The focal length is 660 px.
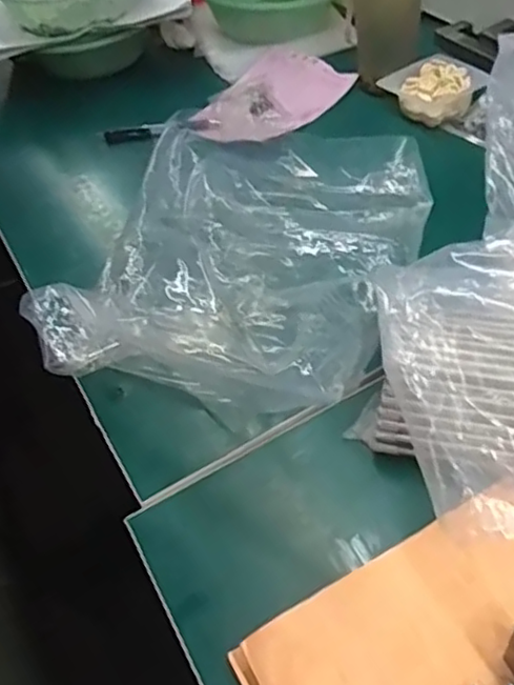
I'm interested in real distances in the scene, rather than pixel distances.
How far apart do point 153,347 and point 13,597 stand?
941 mm

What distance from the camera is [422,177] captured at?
60.1cm

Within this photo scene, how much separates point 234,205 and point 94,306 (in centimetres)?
20.4

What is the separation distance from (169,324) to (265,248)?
0.386 feet

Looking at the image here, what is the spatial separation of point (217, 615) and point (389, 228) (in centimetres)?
35.9

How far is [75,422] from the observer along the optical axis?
1.162 metres

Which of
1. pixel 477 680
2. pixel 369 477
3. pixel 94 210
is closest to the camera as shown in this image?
pixel 477 680

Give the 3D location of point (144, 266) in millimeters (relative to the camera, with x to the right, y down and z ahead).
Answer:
(-98, -66, 581)

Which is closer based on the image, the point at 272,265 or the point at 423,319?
the point at 423,319

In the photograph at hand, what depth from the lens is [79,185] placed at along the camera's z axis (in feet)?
2.291

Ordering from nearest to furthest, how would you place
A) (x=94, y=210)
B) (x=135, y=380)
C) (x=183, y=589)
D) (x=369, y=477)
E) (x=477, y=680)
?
(x=477, y=680) < (x=183, y=589) < (x=369, y=477) < (x=135, y=380) < (x=94, y=210)

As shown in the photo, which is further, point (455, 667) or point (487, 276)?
point (487, 276)

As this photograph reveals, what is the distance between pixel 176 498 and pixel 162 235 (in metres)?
0.261

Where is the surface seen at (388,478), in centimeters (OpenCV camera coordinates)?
(8.7, 9.0, 44.0)

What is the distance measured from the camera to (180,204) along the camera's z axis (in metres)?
0.640

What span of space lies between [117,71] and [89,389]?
0.534m

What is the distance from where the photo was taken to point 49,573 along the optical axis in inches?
49.71

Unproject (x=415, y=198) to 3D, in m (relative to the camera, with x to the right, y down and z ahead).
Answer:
(0.145, -0.132, 0.598)

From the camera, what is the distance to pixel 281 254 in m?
0.573

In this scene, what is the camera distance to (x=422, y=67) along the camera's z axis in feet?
2.359

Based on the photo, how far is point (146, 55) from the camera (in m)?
0.876

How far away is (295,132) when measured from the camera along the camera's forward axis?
27.42 inches

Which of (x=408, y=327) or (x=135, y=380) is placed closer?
(x=408, y=327)
